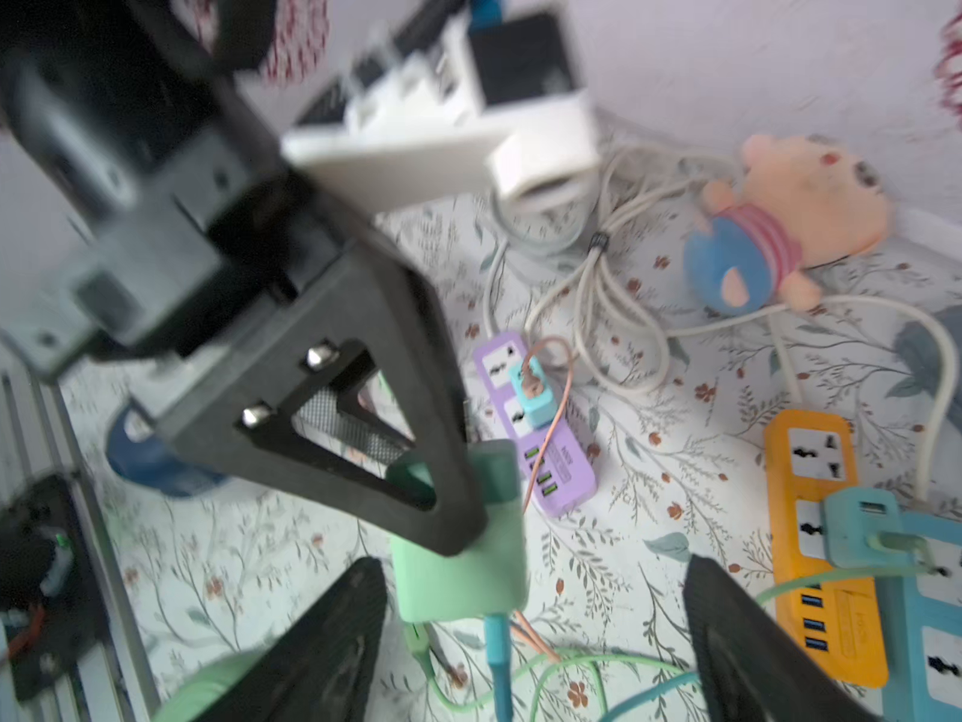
From which side should air be blown at the orange power strip seen at (830, 618) to move it away from the photo's middle, left or right? Return JSON.
=> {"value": "left"}
Suppose the purple power strip seen at (566, 482) and the pale green charger plug traded spots. Would the purple power strip seen at (566, 482) then be farther from the camera than the pale green charger plug? Return JSON.
=> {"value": "no"}
Starting your eye at the pale green charger plug in the image and moving it to the orange power strip seen at (830, 618), does your gaze move right or left? Return JSON.
=> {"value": "right"}
Subtracting the camera distance of the pale green charger plug from that of the orange power strip seen at (830, 618), is the result negative or positive? Return JSON.
=> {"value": "positive"}
To pass between the blue power strip seen at (950, 680) and the purple power strip seen at (566, 482) without going around either, which side of the blue power strip seen at (950, 680) should the fingers skim past, left or right? Return JSON.
=> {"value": "left"}
Suppose a caption reads 'the blue power strip seen at (950, 680) appears on the right side of the pale green charger plug'. Is the caption correct? Return JSON.
=> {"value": "yes"}
